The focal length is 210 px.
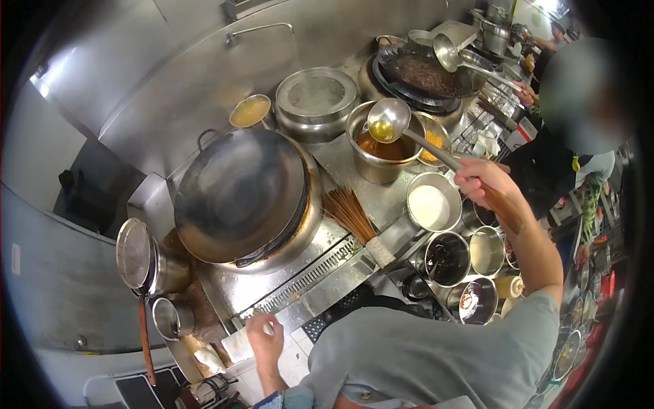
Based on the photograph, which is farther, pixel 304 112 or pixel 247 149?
pixel 304 112

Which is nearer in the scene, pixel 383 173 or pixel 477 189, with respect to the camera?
pixel 477 189

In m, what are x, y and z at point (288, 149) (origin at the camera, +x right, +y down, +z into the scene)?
(-0.088, -0.172, 0.612)

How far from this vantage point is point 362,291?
121.2cm

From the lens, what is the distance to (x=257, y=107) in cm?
81.3

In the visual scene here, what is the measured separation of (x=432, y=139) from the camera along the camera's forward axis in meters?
0.69

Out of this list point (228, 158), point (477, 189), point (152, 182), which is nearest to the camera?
point (477, 189)

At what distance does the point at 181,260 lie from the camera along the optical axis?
2.104 feet

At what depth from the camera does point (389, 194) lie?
0.68 meters

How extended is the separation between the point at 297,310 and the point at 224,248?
0.28m

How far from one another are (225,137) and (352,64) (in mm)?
812

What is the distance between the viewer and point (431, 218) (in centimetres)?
69.3

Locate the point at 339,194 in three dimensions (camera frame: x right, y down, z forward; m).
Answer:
(0.069, -0.039, 0.660)

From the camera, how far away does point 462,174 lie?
0.29 meters

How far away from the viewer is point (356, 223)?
617 mm

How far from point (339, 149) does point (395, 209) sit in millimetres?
303

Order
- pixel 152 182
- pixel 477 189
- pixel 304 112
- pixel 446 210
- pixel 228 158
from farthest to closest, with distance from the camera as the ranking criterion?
1. pixel 152 182
2. pixel 304 112
3. pixel 228 158
4. pixel 446 210
5. pixel 477 189

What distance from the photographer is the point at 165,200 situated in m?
0.80

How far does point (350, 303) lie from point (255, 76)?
137.1 cm

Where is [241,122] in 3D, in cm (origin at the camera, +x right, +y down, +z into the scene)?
(-32.6, -36.1, 80.5)

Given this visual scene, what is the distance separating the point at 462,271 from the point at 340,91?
768 millimetres

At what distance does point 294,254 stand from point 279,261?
54mm
